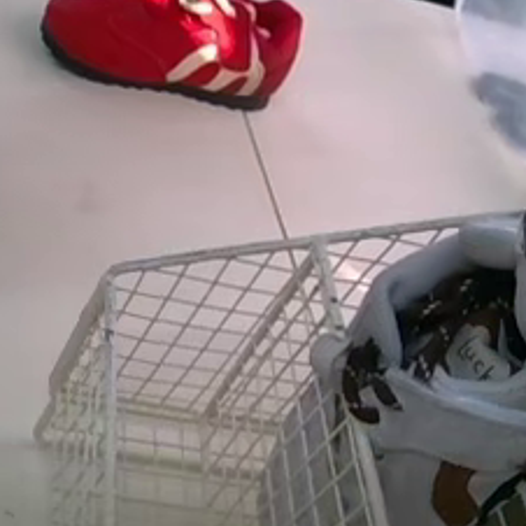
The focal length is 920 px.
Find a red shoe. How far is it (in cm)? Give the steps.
Location: (203, 43)
Opposite edges: (50, 7), (295, 55)
Size in the image = √((295 − 50)² + (55 − 7)²) = 250 px
True size ≈ 15.8 cm
Distance = focal length × true size ÷ size in the image = 920 × 15.8 ÷ 250 = 58.1 cm
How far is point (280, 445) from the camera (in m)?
0.32
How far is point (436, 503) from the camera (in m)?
0.26
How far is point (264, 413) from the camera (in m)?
0.42
